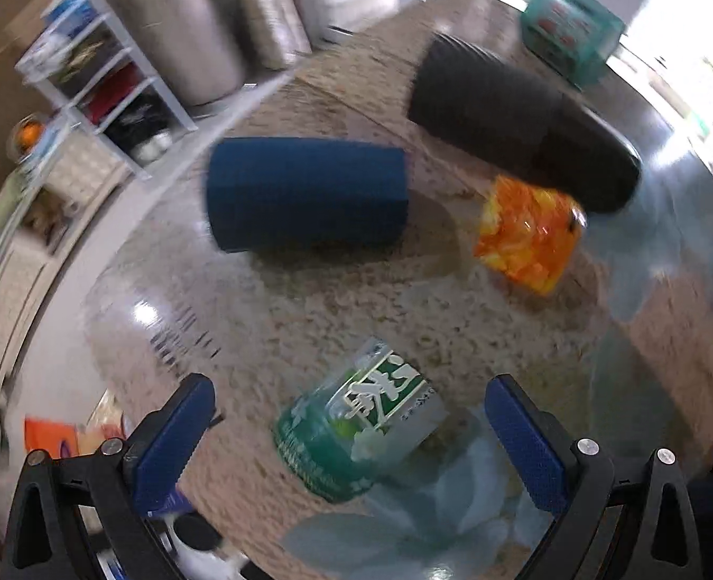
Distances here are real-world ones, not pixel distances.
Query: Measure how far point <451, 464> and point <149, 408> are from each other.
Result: 9.0 inches.
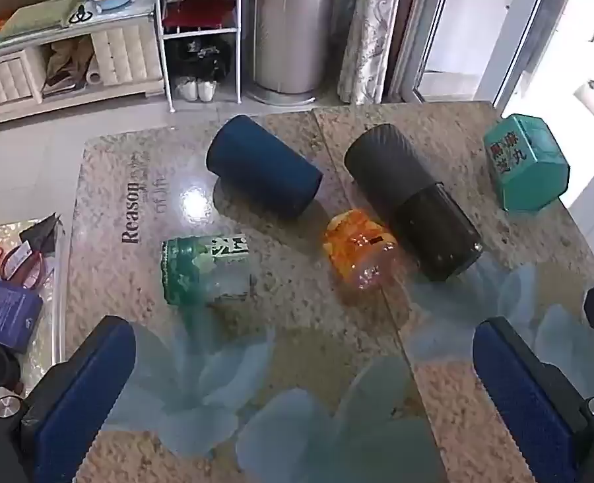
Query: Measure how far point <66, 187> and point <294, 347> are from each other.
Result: 54.8 inches.
